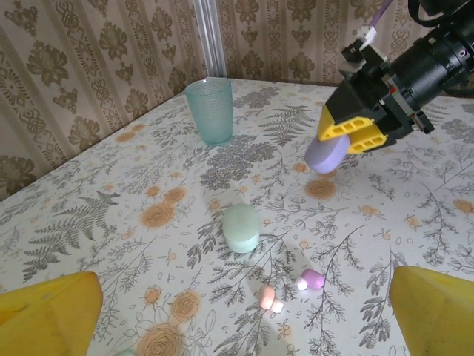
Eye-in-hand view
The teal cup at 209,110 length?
11.2 centimeters
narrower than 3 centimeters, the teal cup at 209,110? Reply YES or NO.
NO
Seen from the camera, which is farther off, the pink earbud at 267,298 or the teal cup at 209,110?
the teal cup
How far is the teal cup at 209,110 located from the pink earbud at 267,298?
30.4 centimeters
